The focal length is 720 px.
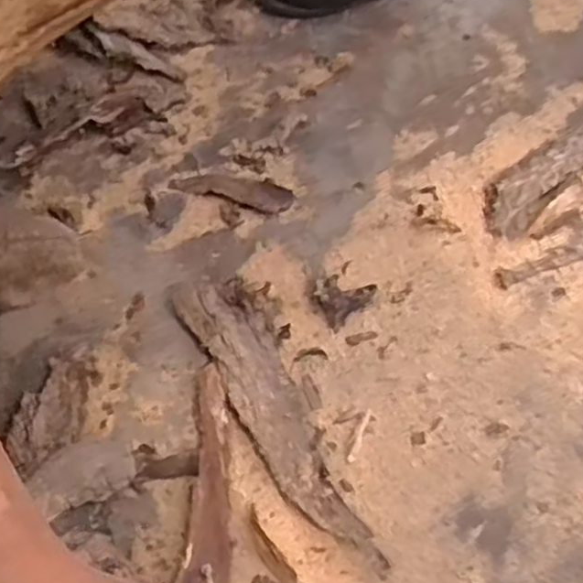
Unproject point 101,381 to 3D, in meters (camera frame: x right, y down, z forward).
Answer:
(-0.217, 0.103, 0.809)

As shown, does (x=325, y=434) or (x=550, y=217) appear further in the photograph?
(x=550, y=217)

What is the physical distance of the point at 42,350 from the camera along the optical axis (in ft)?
2.712

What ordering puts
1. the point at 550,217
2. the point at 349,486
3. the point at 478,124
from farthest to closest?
the point at 478,124, the point at 550,217, the point at 349,486

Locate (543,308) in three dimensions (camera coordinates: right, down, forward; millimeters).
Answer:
(299, 23, 859)

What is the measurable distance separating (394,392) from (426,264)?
0.176 m

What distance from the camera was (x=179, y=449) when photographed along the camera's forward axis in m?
0.772

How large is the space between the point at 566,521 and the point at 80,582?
0.581m

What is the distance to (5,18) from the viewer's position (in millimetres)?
287

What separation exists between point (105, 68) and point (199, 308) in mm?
441

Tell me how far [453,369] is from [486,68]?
0.492 meters

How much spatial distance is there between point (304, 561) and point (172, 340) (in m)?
0.295

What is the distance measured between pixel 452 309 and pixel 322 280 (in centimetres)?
15.7

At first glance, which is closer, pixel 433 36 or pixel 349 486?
pixel 349 486

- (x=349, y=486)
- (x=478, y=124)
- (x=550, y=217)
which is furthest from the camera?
(x=478, y=124)

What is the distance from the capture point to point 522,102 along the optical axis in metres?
1.046

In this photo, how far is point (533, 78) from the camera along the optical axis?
1092mm

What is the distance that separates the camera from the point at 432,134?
995mm

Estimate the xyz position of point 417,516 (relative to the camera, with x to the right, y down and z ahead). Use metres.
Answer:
(0.131, 0.234, 0.727)

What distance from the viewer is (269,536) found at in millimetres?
713

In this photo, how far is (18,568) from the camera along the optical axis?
0.279 metres

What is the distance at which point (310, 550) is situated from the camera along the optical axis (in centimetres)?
71.3

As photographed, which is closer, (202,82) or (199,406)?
(199,406)
